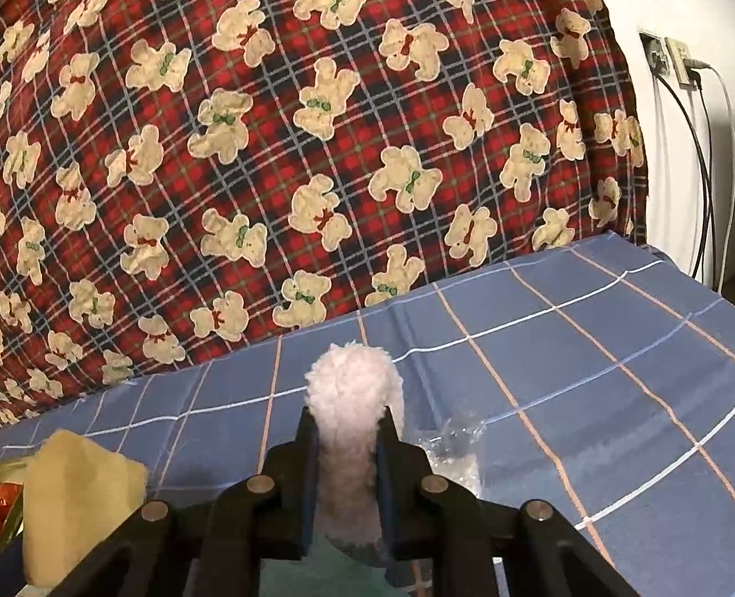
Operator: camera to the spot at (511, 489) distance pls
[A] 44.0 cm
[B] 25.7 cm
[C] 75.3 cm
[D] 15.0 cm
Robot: D
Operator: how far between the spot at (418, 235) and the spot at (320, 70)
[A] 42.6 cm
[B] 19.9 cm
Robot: B
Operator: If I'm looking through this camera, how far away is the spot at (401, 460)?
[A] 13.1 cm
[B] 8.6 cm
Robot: B
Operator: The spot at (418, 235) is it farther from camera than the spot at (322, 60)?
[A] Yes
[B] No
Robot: A
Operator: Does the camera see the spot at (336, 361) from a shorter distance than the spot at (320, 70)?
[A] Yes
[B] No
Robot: A
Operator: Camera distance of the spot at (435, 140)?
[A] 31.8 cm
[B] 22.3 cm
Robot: A
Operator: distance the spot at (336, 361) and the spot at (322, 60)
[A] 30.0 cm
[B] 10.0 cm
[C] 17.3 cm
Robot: A
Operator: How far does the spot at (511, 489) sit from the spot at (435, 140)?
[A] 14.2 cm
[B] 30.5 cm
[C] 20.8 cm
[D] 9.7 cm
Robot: B
